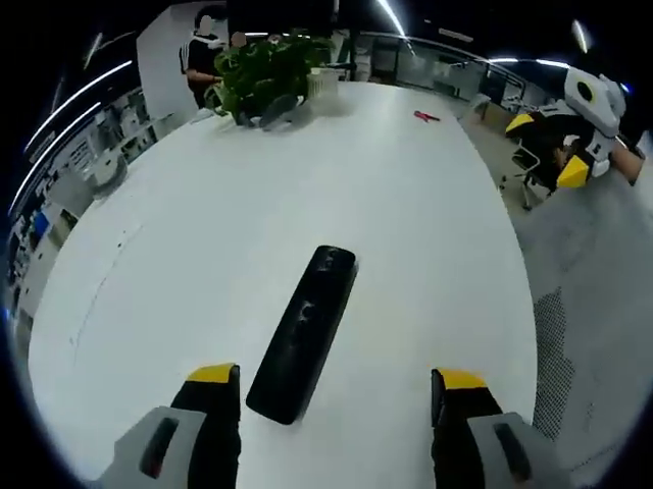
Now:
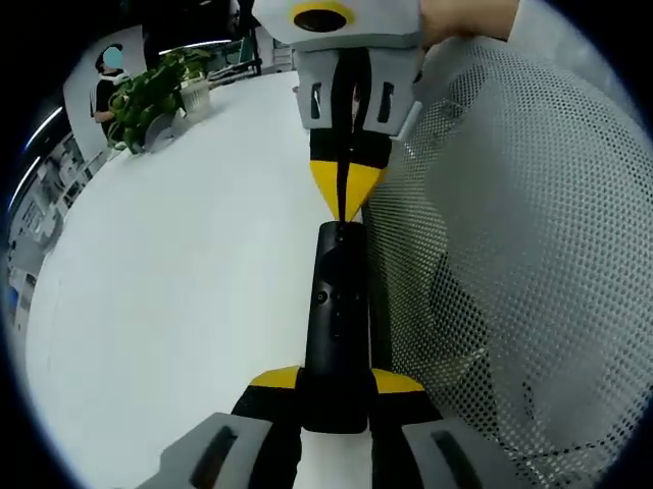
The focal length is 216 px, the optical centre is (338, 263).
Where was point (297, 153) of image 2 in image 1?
[469, 204]
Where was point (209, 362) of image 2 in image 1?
hidden
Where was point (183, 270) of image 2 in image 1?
[400, 310]
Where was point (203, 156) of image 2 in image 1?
[360, 163]
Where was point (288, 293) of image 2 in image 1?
[499, 348]
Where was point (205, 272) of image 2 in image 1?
[431, 318]
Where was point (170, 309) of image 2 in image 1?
[391, 353]
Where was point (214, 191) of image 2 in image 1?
[405, 219]
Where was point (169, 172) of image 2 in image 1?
[315, 166]
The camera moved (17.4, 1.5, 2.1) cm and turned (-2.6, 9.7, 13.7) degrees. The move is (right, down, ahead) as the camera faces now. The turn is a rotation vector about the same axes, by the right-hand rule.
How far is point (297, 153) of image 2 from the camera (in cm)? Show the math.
In image 1: (469, 204)
Lens distortion: too large to triangulate
Estimated depth ~ 26.4 cm
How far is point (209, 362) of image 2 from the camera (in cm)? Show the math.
In image 1: hidden, so can't triangulate
Estimated depth ~ 12.2 cm
